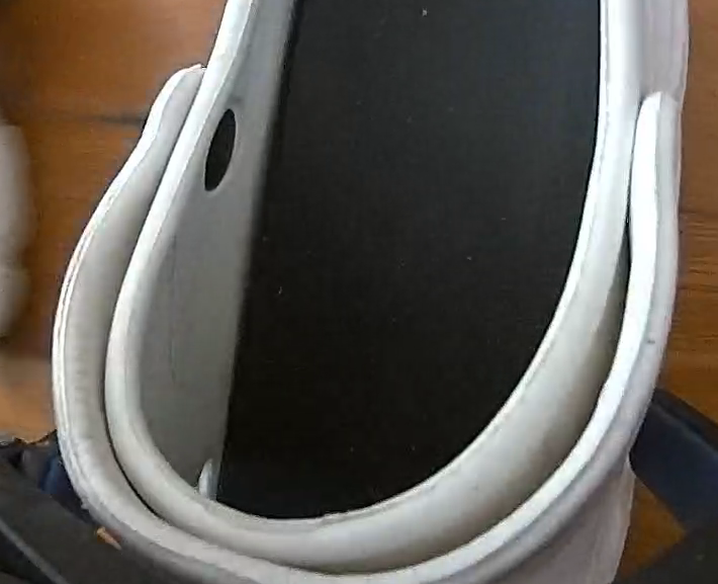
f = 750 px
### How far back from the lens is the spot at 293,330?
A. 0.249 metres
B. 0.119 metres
B

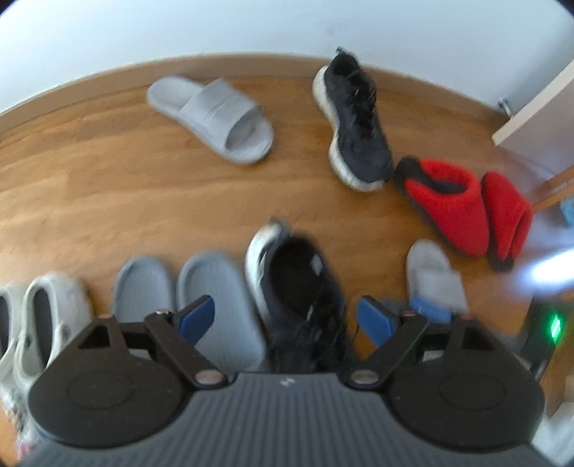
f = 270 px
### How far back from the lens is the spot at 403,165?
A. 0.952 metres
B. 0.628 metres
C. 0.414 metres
C

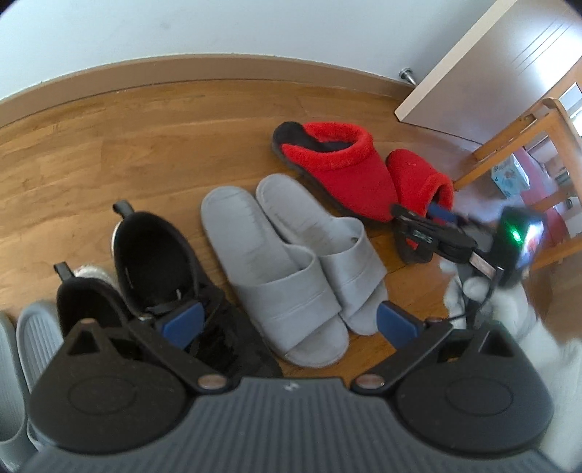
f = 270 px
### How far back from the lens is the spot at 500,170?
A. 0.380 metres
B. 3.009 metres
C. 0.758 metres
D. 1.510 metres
C

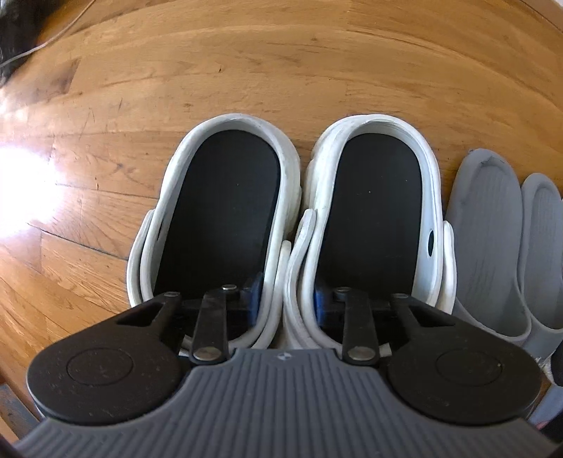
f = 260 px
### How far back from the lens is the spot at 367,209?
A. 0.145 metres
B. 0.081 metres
A

